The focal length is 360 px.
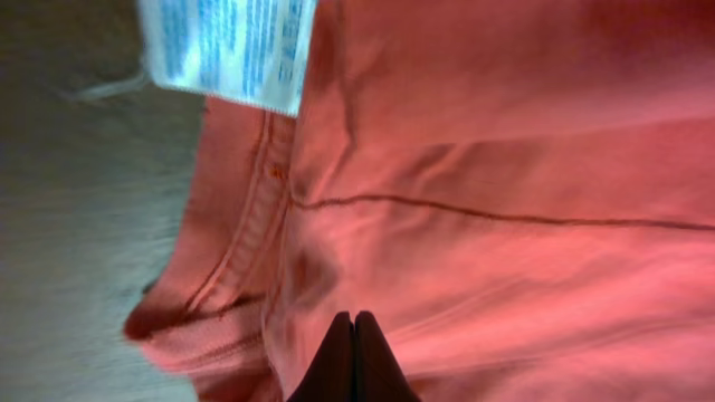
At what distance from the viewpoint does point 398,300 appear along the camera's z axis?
11.2 cm

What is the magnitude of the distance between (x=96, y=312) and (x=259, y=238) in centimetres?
6.5

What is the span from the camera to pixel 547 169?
0.092 metres

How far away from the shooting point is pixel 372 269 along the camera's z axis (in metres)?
0.106

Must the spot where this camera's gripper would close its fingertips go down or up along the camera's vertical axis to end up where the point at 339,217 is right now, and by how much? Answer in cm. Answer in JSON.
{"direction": "up", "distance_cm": 3.0}

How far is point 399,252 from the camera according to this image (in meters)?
0.104

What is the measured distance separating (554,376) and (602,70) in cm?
11.3

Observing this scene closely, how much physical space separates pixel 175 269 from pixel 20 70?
6.0cm

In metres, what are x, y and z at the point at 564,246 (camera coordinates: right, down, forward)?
(0.059, 0.013, 0.103)

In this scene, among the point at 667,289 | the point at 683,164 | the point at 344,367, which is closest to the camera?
the point at 344,367

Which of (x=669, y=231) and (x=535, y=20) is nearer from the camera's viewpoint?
(x=535, y=20)

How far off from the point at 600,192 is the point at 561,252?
2.0 centimetres

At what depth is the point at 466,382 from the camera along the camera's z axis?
137mm

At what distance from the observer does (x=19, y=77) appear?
0.079 m

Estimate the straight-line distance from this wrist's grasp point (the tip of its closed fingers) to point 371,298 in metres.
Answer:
0.017

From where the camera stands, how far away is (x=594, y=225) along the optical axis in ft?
0.330

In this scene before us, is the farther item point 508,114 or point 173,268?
point 173,268

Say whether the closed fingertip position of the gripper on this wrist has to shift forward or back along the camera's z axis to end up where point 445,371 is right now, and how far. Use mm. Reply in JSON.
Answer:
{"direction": "forward", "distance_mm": 38}

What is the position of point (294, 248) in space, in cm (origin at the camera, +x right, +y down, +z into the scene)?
(-1.8, 1.3, 10.1)

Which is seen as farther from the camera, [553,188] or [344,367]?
[553,188]

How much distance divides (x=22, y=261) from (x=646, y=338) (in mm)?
203

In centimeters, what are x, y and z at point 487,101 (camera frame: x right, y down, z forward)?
(2.9, -2.3, 8.2)

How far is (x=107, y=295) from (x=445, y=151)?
0.363 feet

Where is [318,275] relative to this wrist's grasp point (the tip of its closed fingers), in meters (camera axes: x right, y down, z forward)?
(-0.011, -0.013, 0.009)

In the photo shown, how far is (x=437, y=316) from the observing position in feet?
0.376

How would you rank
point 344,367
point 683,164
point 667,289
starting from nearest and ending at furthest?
point 344,367
point 683,164
point 667,289

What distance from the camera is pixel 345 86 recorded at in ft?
0.260
